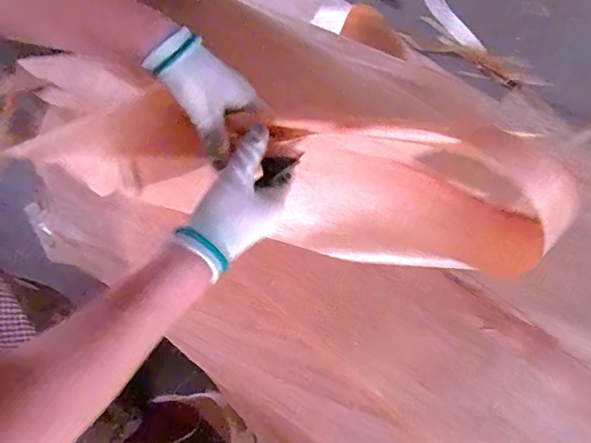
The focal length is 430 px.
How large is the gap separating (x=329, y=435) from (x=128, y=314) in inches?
13.89

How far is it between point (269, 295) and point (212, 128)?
0.856 ft

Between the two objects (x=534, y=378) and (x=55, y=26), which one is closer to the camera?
(x=55, y=26)

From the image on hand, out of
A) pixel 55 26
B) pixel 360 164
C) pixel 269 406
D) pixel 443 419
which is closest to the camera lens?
pixel 55 26

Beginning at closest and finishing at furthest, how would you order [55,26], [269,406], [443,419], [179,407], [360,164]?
[55,26]
[360,164]
[443,419]
[269,406]
[179,407]

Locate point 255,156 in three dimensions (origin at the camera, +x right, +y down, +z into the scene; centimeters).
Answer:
(-3.5, -5.7, 37.6)

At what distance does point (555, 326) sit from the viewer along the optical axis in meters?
0.563

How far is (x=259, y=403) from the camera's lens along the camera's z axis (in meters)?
0.622

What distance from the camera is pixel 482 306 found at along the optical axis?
1.827 feet

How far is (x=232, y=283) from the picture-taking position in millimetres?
587

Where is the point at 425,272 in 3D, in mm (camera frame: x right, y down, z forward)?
(174, 67, 566)

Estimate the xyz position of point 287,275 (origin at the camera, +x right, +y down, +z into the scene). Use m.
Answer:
(-0.011, 0.074, 0.594)

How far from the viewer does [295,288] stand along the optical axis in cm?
58.8

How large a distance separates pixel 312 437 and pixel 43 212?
0.617 meters

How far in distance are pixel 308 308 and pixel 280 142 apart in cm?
26.0

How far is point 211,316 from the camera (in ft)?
1.986

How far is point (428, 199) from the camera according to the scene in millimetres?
449

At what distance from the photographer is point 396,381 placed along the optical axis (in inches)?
21.10

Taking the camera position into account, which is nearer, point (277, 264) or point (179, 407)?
point (277, 264)

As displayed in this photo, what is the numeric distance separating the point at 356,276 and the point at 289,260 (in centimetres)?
9.5

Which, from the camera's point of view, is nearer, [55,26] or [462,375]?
[55,26]

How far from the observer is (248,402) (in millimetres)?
632

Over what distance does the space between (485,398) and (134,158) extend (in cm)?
50.4
